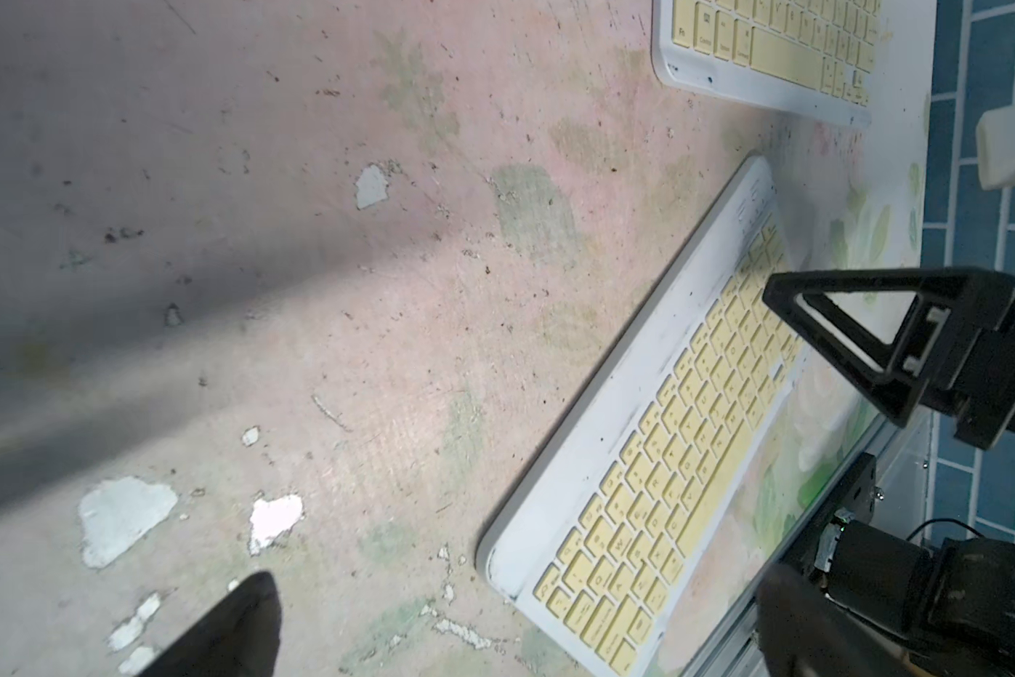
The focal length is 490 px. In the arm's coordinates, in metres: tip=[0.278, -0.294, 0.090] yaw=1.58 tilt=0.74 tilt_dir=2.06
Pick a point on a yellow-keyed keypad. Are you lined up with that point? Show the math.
Yellow-keyed keypad: pixel (624, 556)
Where the gripper would land if it went straight down: (371, 438)
Error right in the picture ≈ 0.125 m
Error up in the picture ≈ -0.093 m
Picture right, in the arm's axes = (cos(yaw), sin(yaw)) = (cos(1.58), sin(1.58)) = (-0.009, 1.000)
Picture up, in the arm's axes = (-sin(yaw), cos(yaw)) = (-1.000, -0.009)
Move = error right · picture right + error up · picture up = 0.125 · (-0.009, 1.000) + (-0.093) · (-1.000, -0.009) = (0.092, 0.126) m
Target = tip + move = (0.278, -0.294) + (0.092, 0.126) = (0.370, -0.168) m
Distance to move = √(0.092² + 0.126²) = 0.156 m
Lined up (within 0.02 m)? 0.156 ≥ 0.02, so no
